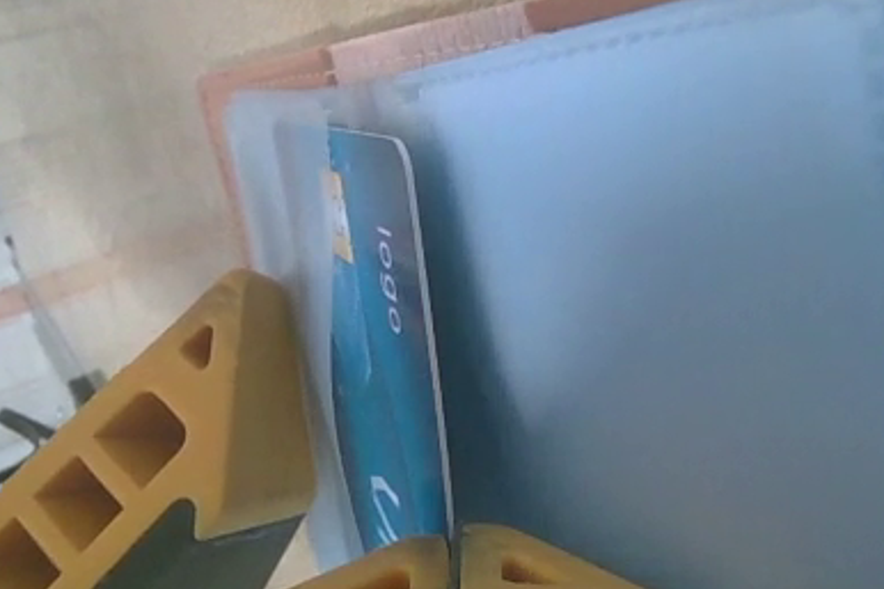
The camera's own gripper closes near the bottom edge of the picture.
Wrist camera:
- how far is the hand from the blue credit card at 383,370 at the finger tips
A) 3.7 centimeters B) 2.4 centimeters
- B
